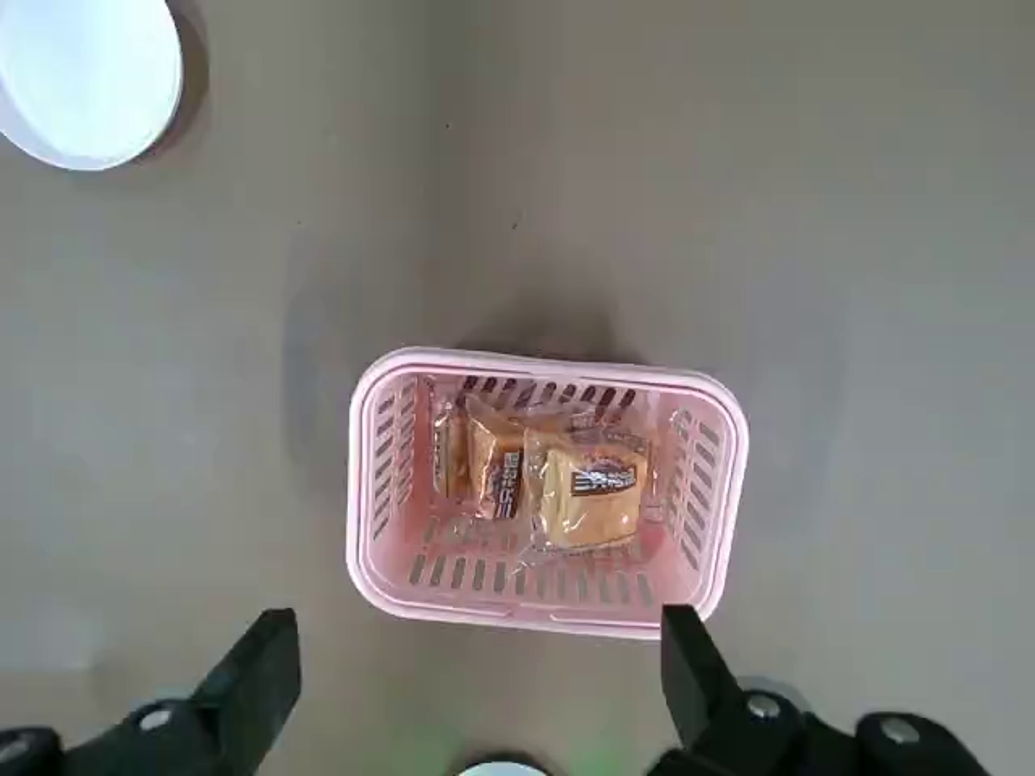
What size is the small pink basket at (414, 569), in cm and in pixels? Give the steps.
True size: about 27.2 cm
Edges: (347, 477), (736, 511)
Size in pixels = sqrt((736 - 347)^2 + (511 - 477)^2) = 390 px
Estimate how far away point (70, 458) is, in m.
0.605
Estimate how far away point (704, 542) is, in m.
0.451
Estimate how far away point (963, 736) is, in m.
0.636
